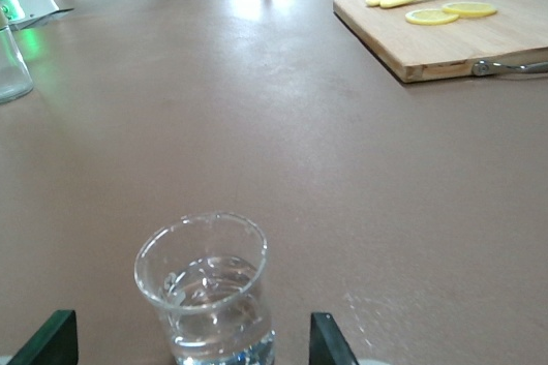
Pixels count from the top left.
Question: What distance is the wooden cutting board located at (514,36) from the robot's fingertips in centimetres?
Answer: about 41.9 centimetres

Question: What distance is the cup located at (199,269) from the robot's fingertips in centimetres?
Answer: about 4.1 centimetres

